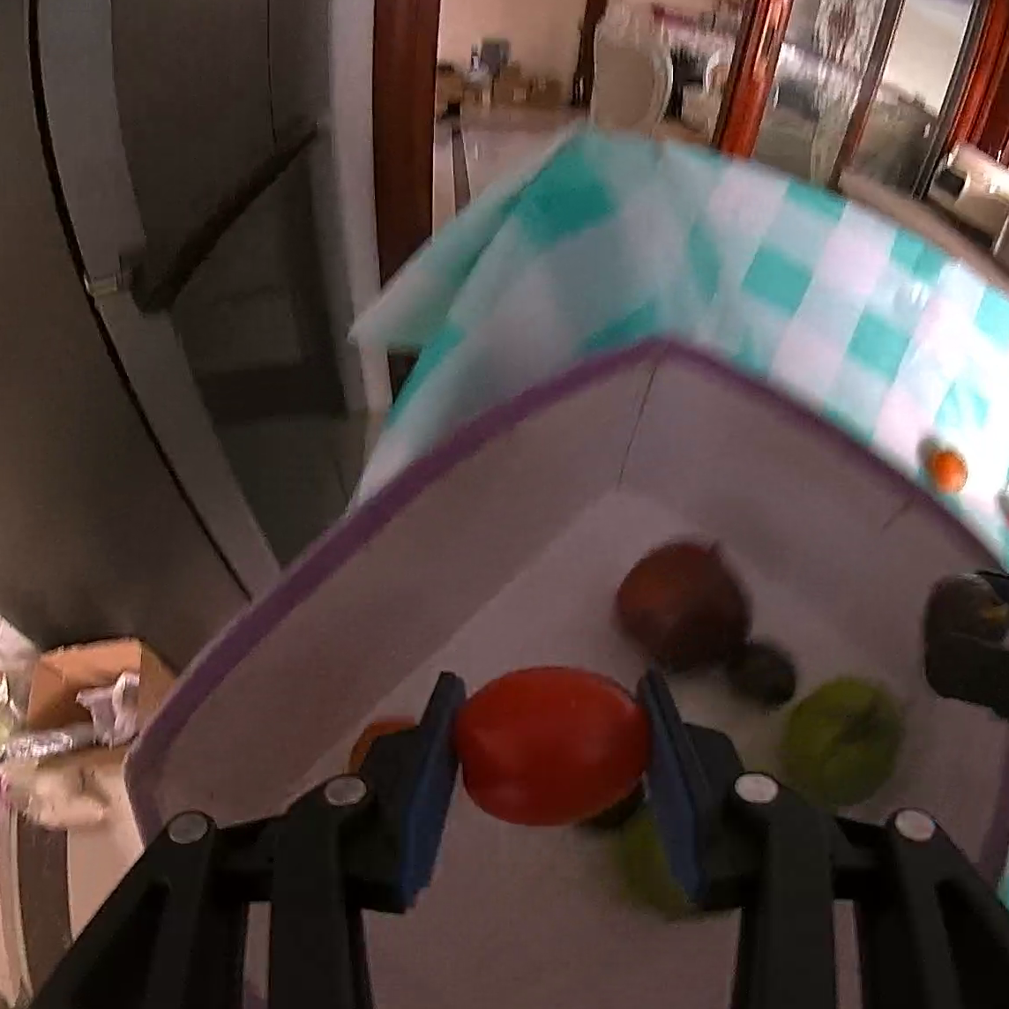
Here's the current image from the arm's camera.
Query: If you set aside whichever of the dark round fruit at column 758, row 672 and the red tomato at column 553, row 743 is farther from the camera, is the red tomato at column 553, row 743 what remains?
Result: yes
Query: If a cover slid in from the right edge of the image, would the dark round fruit at column 758, row 672 be hidden before or after the red tomato at column 553, row 743?
Result: before
Query: In a horizontally flipped copy of this image, which side of the dark round fruit at column 758, row 672 would the red tomato at column 553, row 743 be on, right or left?
Result: right
Query: If this image were displayed mirrored, would the dark brown fruit at column 680, row 604 show up on the right or left half?
Result: left
